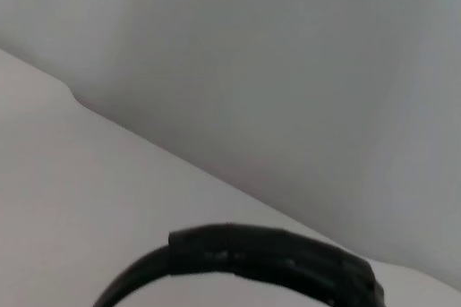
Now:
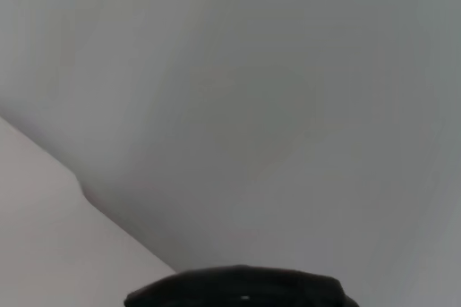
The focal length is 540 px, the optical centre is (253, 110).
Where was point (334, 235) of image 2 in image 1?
[315, 97]
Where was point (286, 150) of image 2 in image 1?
[261, 24]
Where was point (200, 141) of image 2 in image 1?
[179, 31]
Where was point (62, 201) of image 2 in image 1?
[56, 107]
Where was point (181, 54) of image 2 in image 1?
out of view
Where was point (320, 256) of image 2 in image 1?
[304, 119]
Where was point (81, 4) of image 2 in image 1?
out of view
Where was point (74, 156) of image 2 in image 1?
[64, 67]
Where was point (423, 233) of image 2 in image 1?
[397, 78]
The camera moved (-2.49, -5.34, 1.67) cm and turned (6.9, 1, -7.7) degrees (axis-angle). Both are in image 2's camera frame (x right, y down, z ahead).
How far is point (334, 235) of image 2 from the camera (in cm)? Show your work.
In image 1: (315, 97)
Lens distortion: small
Without the rotation = (315, 97) rotated by (-6.9, -1, 7.7) degrees = (303, 170)
Disparity in y = 170 - 235 = -65 px
Pixels from centre = 170 - 110 = 60 px
Depth = (focal length × move down - pixels from centre × move ahead) / disparity = (540 × (-5.34) - 60 × 1.67) / (-65) = (-2883.6 - 100.2) / (-65) = -2983.8 / (-65) = 45.9 cm
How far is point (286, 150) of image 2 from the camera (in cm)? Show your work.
In image 1: (261, 24)
Lens distortion: small
Without the rotation = (261, 24) rotated by (-6.9, -1, 7.7) degrees = (259, 91)
Disparity in y = 91 - 150 = -59 px
Pixels from centre = 91 - 110 = -19 px
Depth = (focal length × move down - pixels from centre × move ahead) / disparity = (540 × (-5.34) - (-19) × 1.67) / (-59) = (-2883.6 - (-31.73)) / (-59) = -2851.87 / (-59) = 48.3 cm
